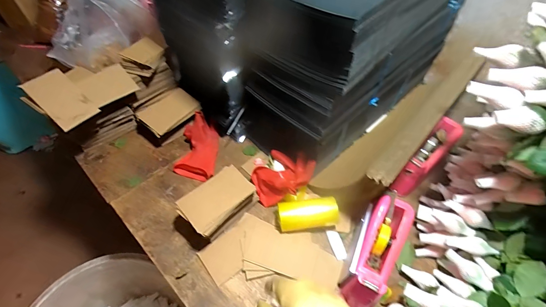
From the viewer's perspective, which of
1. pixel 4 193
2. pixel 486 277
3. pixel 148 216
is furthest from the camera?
pixel 4 193

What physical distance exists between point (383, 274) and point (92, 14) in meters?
0.976

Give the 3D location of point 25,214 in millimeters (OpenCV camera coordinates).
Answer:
(-1307, 322, 1519)

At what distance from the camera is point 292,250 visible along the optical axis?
22.72 inches

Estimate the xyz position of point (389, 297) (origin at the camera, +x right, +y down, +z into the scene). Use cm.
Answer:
(21.7, 26.7, 53.4)

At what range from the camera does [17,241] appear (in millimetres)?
1482

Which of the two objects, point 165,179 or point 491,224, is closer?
point 491,224

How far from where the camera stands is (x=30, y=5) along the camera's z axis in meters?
0.970

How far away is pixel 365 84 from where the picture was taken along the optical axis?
0.549 metres

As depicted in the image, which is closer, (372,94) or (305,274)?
(305,274)

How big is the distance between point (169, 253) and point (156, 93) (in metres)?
0.405

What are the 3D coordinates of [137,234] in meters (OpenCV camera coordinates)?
(-0.284, 0.170, 0.604)

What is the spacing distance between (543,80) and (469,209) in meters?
0.241

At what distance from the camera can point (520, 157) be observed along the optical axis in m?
0.409

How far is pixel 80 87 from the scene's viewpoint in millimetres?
651

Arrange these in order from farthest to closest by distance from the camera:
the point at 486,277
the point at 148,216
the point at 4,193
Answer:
the point at 4,193, the point at 148,216, the point at 486,277

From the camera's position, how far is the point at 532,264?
0.469 metres

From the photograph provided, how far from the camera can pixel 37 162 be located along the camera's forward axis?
5.591ft

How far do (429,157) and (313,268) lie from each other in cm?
36.3

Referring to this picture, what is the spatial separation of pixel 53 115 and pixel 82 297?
29.13 inches

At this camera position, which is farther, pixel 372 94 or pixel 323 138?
pixel 372 94

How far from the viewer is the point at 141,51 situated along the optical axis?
27.07 inches

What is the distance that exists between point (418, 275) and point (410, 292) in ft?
0.229
